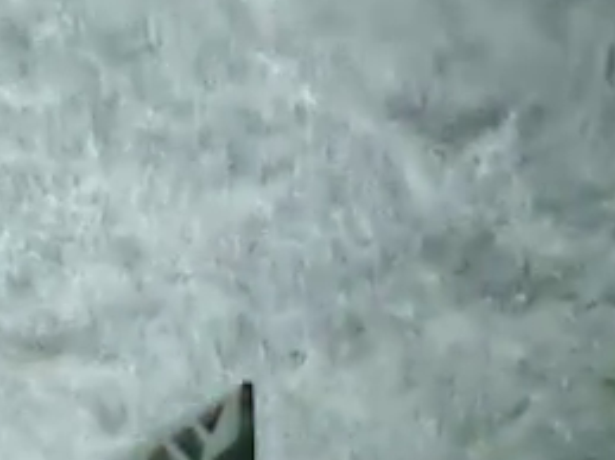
[request] Depth-wise, which is further back, the spot at (146, 361) or the spot at (222, 65)?
(1) the spot at (222, 65) (2) the spot at (146, 361)
[reply] (2)
[request] How far does the camera sit from the spot at (578, 91)?
(1) 16.0 centimeters (2) 24.7 centimeters
[reply] (1)
[request] how far apart the spot at (146, 361) and the spot at (124, 8)
(1) 3.7 centimeters (2) 10.2 centimeters (3) 6.1 centimeters
[reply] (3)
[request] What's the depth of the spot at (478, 183) in this frame?
(1) 66.6 centimeters (2) 8.6 centimeters (3) 17.0 centimeters (4) 33.7 centimeters
[reply] (3)
[request] need distance the spot at (283, 214) to the spot at (478, 183)
(1) 2.0 centimeters (2) 3.1 centimeters
[reply] (2)
[request] What distance separates the spot at (124, 8) from the camera?
(1) 7.4 centimeters (2) 15.4 centimeters (3) 3.6 centimeters
[reply] (2)
